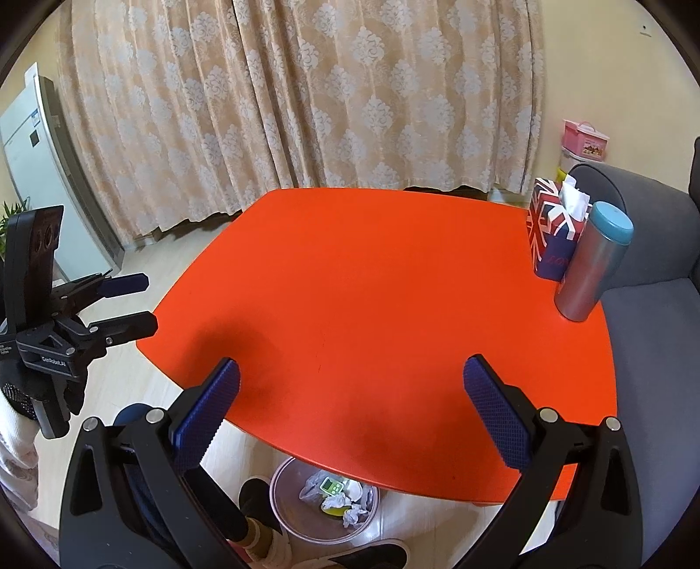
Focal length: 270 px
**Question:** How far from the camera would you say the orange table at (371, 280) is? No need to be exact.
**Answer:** About 39 centimetres.

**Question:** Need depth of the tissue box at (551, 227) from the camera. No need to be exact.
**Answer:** Close to 28 centimetres.

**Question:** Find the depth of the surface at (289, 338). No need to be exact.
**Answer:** Approximately 33 centimetres.

